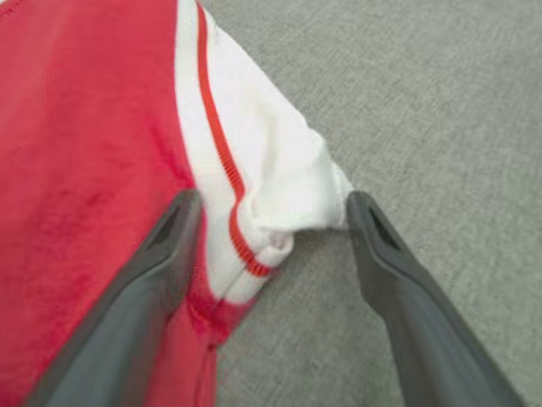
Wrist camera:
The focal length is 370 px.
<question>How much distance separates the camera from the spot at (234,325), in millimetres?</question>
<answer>~94 millimetres</answer>
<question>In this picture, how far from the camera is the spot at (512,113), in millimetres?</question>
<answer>~141 millimetres</answer>
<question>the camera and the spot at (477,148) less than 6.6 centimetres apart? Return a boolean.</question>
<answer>false</answer>
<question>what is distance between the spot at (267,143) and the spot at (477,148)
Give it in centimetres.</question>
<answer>~8 centimetres</answer>
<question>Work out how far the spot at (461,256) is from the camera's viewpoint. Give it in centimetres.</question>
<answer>~11 centimetres</answer>
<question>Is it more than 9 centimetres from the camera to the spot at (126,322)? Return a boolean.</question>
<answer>false</answer>
